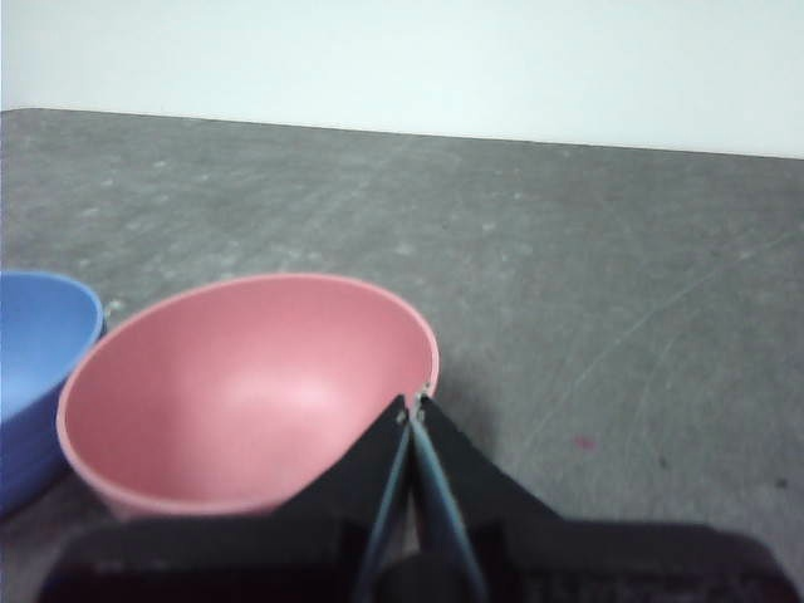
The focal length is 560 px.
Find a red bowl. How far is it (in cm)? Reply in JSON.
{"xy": [239, 390], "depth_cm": 28.8}
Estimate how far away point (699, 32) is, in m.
0.64
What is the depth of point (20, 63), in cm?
87.1
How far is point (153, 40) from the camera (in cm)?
80.2
